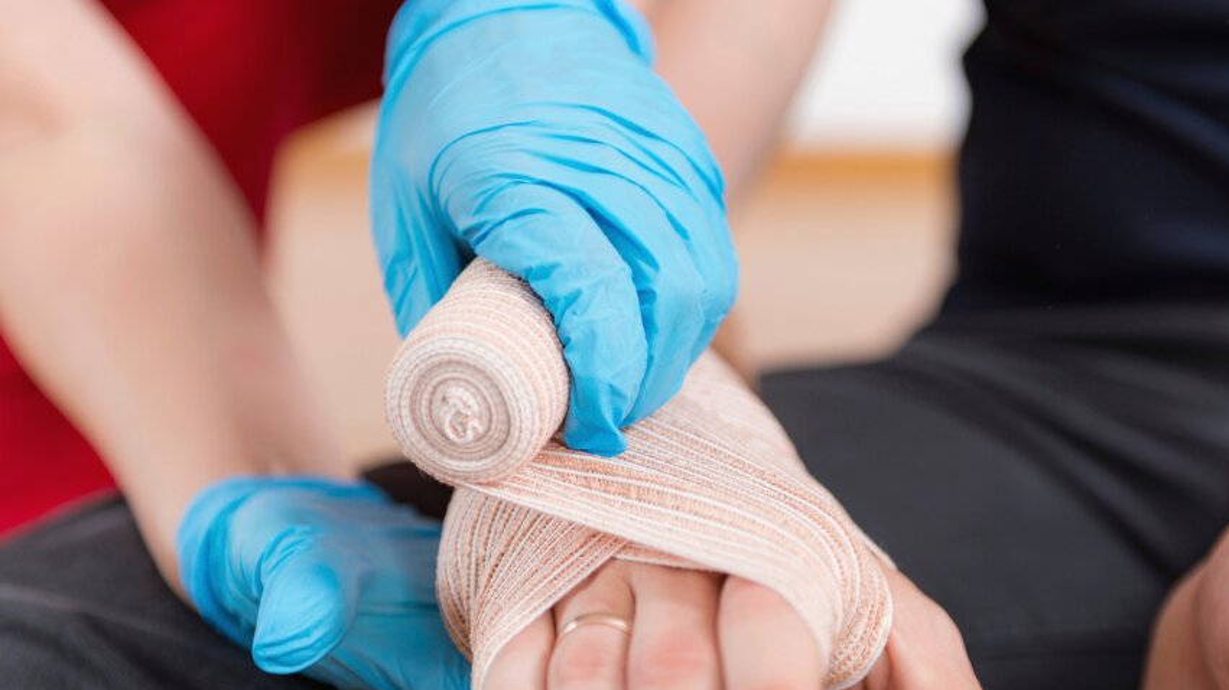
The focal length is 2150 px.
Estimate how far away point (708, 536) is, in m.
0.526
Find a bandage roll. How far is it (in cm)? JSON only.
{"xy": [617, 503], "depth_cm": 53.9}
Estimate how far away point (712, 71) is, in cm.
73.6
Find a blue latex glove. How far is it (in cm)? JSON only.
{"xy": [327, 588], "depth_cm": 57.3}
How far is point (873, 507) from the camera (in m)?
0.726
